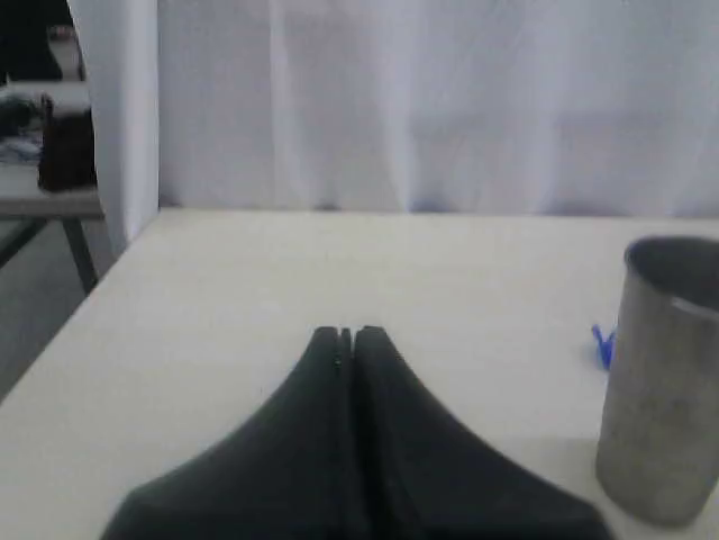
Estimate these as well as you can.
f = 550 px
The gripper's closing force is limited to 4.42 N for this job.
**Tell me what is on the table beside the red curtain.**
The curtain is white; a metal cup and a small blue object are on the table.

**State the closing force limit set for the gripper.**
4.42 N

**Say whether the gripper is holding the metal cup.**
No, the cup stands on the table away from the gripper.

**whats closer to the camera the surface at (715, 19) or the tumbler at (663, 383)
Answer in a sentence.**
Out of the surface at (715, 19) and the tumbler at (663, 383), closest to the camera is the tumbler at (663, 383).

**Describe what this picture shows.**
A dark gripper points across a pale tabletop toward a white curtain, with a grey metal cup and a small blue object on the right.

